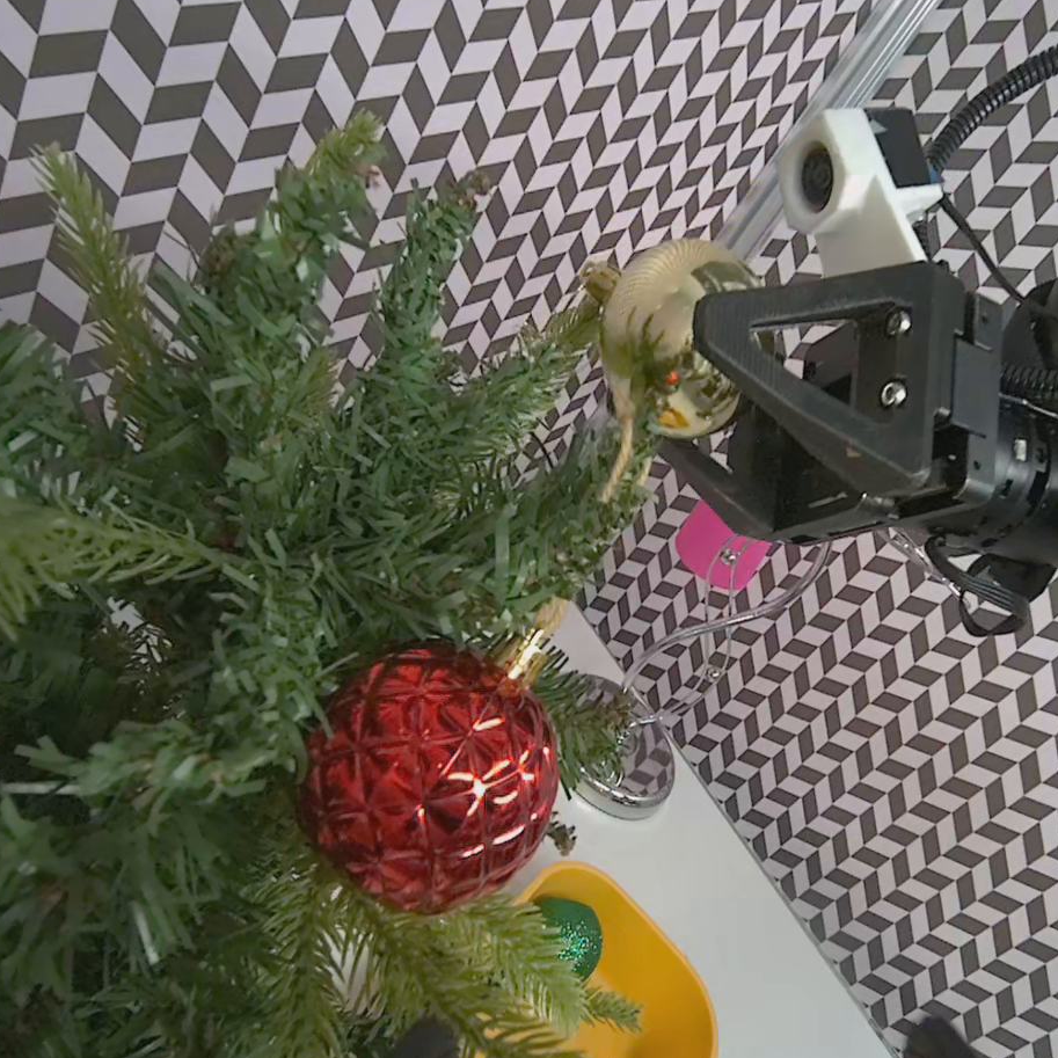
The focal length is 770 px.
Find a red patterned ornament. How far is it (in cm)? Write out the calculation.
Location: (429, 789)
Edge pixels: (341, 691), (524, 861)
Size in pixels = sqrt((524 - 341)^2 + (861 - 691)^2) = 250 px
Real size ≈ 5.0 cm
Distance = focal length * real size / size in pixels = 770 * 5.0 / 250 = 15.4 cm
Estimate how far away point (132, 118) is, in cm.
38.7
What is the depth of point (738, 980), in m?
0.68
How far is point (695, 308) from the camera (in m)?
0.23
